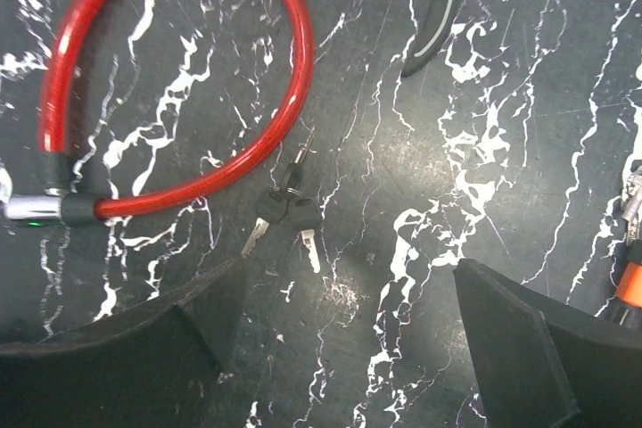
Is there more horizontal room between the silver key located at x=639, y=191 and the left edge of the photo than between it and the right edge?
Yes.
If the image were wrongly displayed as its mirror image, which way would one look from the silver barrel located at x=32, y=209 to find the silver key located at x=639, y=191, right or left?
Left.
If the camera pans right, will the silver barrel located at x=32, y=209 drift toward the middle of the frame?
No.
